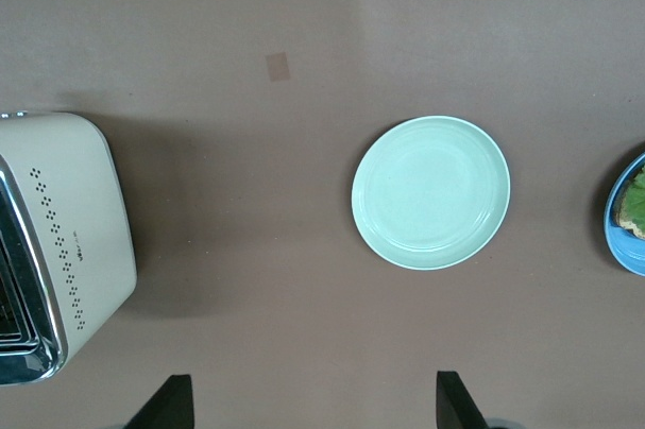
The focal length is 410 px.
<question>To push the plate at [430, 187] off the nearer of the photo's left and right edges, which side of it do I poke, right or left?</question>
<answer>Left.</answer>
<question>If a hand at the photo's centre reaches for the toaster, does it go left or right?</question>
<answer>Left.</answer>
